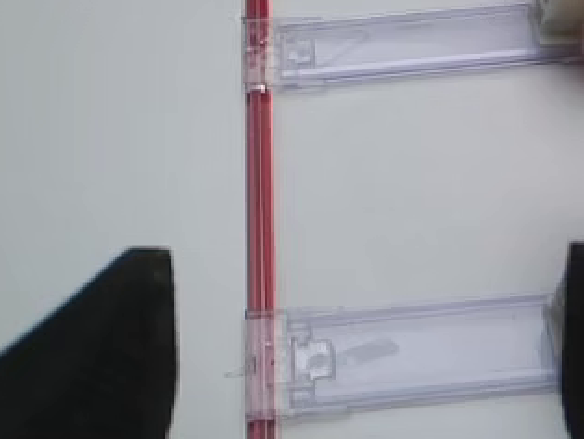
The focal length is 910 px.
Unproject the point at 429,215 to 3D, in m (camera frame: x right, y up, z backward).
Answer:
(0.055, 0.001, -0.364)

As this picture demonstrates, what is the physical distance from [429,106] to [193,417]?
0.158m

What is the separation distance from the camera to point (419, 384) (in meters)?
0.335

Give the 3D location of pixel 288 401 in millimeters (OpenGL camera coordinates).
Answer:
(-1, -64, -338)

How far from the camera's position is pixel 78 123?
40.2cm

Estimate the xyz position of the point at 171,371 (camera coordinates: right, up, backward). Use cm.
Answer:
(-1.5, -1.9, -12.3)

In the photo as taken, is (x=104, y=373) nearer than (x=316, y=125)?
Yes

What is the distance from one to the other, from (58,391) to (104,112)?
32.9 centimetres

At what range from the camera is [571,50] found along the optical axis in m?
0.391

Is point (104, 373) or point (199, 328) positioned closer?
point (104, 373)

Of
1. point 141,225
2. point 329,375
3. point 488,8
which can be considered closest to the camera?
point 329,375

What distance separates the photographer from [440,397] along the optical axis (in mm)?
333

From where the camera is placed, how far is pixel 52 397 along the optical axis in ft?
0.278

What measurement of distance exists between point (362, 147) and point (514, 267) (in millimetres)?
81

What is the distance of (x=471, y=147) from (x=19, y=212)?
18.8cm

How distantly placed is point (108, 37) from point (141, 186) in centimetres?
8.3

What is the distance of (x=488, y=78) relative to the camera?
0.390 meters

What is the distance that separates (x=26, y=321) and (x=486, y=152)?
0.192m

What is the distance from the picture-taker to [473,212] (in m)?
0.363

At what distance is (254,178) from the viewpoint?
14.96 inches

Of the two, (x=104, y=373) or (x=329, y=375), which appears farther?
(x=329, y=375)

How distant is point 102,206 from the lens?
38.2 cm

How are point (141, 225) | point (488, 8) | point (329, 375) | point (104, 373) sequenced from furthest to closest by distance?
1. point (488, 8)
2. point (141, 225)
3. point (329, 375)
4. point (104, 373)
